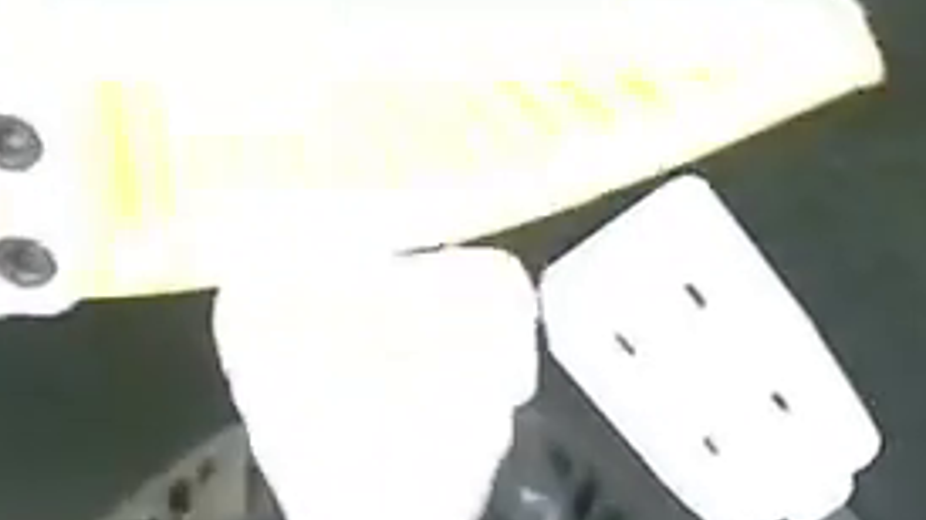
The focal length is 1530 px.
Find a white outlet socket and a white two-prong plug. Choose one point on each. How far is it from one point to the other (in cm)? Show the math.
White outlet socket: at (714, 359), depth ~ 21.7 cm
White two-prong plug: at (376, 417), depth ~ 11.5 cm
Gap in the image plane ~ 4.2 cm
Depth gap = 21.7 - 11.5 = 10.2 cm
Distance = sqrt(gap in the image plane**2 + depth gap**2) = sqrt(4.2**2 + 10.2**2) = 11.0 cm
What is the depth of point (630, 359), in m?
0.215
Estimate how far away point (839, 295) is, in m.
0.228
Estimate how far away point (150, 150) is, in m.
0.126
